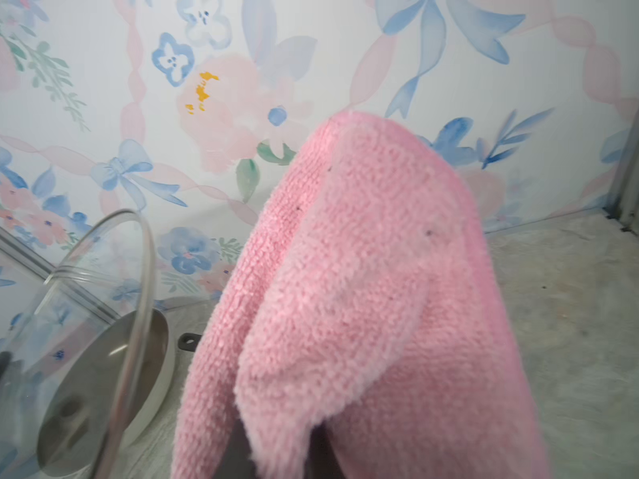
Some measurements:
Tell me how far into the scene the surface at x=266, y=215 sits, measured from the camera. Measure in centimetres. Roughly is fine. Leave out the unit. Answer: 9
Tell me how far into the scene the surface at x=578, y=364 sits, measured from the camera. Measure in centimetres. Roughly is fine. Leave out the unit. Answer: 39
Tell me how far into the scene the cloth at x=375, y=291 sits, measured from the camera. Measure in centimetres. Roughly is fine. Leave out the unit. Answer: 7
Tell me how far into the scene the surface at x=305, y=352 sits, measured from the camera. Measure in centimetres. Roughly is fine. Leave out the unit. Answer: 7
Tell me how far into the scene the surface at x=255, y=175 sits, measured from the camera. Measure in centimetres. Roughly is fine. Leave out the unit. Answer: 49
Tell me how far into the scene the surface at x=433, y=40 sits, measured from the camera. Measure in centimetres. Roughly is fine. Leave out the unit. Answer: 38
